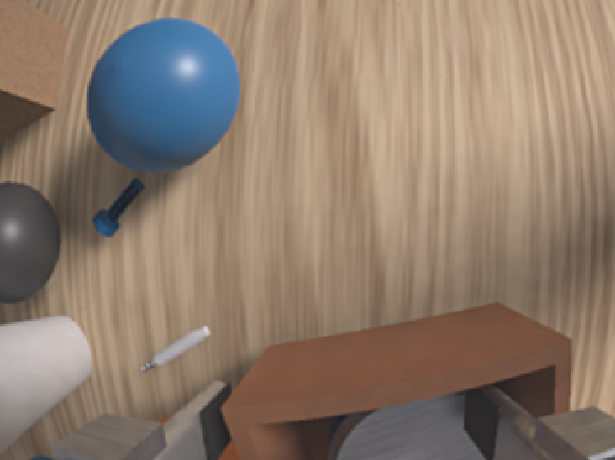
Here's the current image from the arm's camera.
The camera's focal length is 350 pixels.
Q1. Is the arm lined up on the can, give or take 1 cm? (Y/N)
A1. N

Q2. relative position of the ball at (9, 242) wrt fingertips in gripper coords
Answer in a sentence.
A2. It needs 16 cm to the left, 7 cm up and 1 cm back.

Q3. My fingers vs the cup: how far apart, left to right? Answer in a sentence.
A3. My estimate is 15 cm to the left.

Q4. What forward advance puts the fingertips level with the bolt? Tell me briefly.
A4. Something like 3 cm.

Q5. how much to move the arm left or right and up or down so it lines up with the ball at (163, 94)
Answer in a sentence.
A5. The offset is 6 cm to the left and 11 cm up.

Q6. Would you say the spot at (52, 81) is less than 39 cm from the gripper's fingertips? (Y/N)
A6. Y

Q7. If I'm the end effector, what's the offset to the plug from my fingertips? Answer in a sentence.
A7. Go 9 cm to the left, 1 cm up and 3 cm forward.

